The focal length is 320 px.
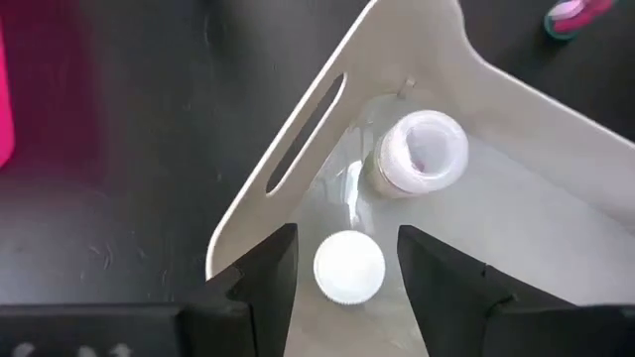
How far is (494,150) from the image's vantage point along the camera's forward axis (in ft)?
0.607

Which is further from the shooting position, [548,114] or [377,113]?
[377,113]

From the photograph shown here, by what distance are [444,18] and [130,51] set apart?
18.7cm

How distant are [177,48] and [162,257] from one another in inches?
5.08

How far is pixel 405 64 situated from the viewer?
159 mm

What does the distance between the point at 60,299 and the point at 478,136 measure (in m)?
0.259

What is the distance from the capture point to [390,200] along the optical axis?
18.3 centimetres

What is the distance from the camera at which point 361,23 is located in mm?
113

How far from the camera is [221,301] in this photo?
0.057m

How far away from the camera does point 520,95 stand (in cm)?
13.7

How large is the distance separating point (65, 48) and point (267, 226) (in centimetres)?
18.3

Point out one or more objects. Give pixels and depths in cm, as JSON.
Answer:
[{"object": "white-capped bottle", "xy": [349, 267], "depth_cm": 12.1}]

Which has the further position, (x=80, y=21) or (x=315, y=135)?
(x=80, y=21)

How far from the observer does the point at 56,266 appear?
0.611 ft

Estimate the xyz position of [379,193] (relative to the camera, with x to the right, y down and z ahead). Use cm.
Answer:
(3.4, 0.7, 18.3)

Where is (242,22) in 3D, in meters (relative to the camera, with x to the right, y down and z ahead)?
(-0.049, -0.101, 0.202)

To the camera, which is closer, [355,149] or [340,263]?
[340,263]

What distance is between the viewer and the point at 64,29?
0.205m
